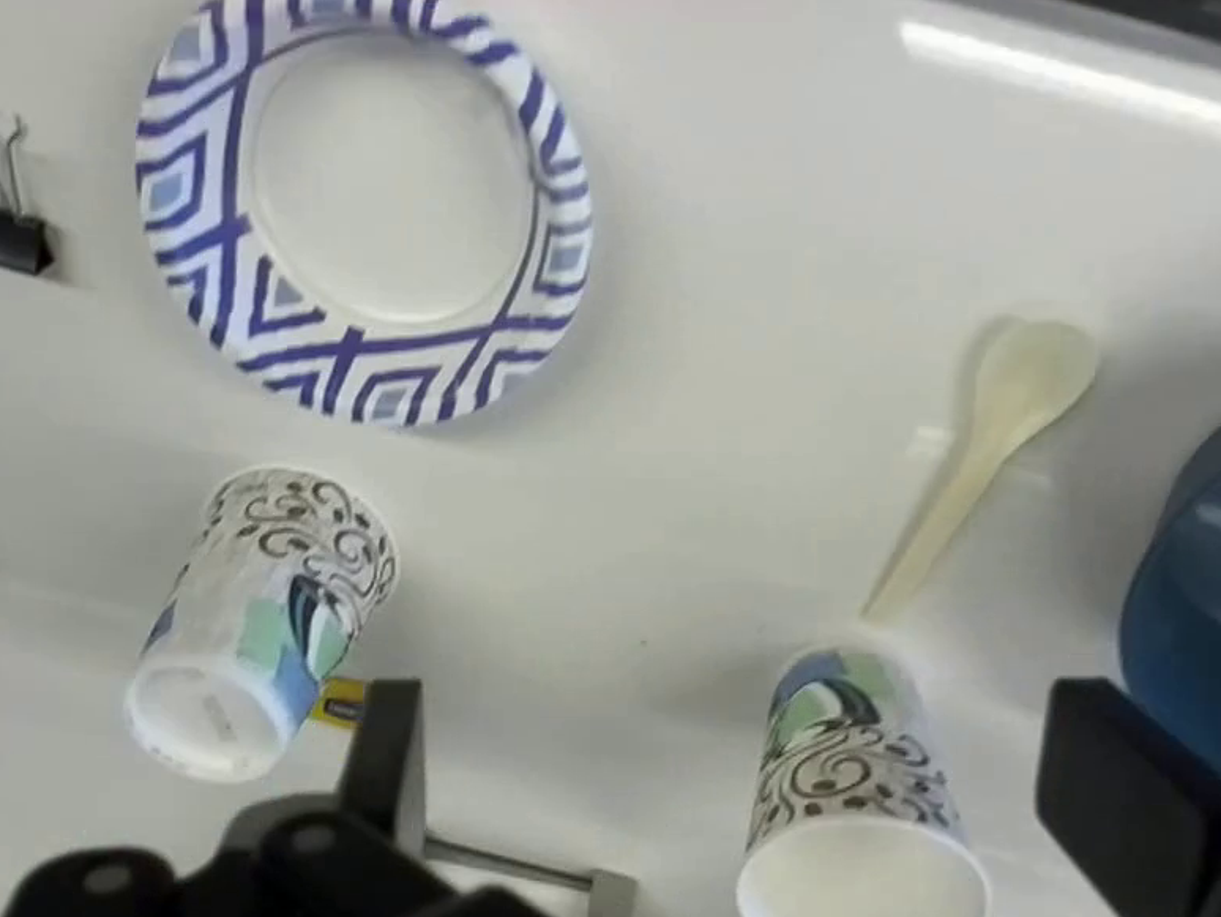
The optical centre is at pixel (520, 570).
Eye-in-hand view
Please state where the cup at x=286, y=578 is relative to the camera as three numbers (x, y, z) in cm, using axes x right, y down, z forward.

(-8.9, 0.2, 43.2)

